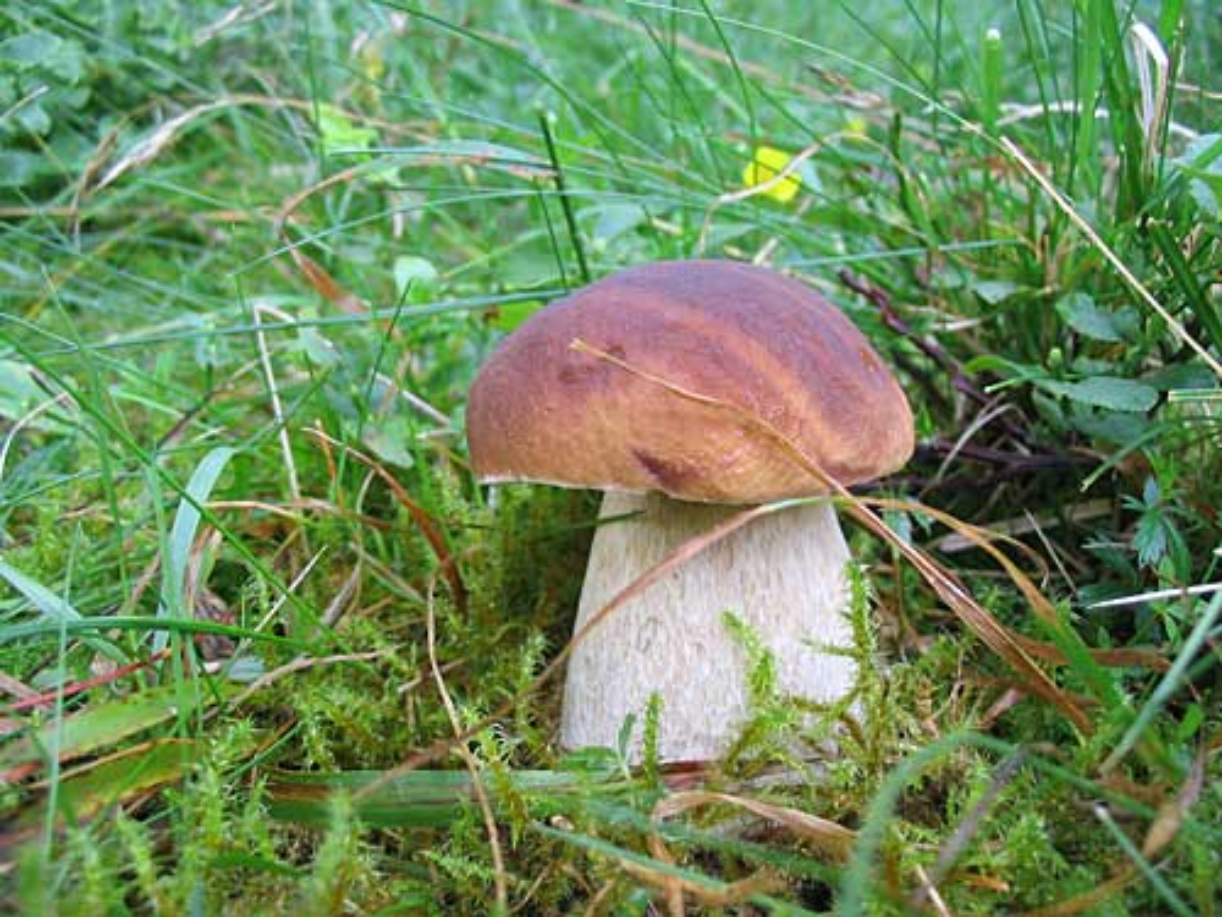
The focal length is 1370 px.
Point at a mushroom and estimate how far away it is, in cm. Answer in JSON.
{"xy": [697, 482], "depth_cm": 28.8}
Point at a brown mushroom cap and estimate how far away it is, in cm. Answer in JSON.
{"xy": [707, 360], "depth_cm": 29.2}
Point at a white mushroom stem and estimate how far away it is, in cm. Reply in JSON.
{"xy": [692, 627], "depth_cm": 32.5}
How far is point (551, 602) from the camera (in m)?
0.375
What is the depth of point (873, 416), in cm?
30.3
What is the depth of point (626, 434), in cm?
28.9
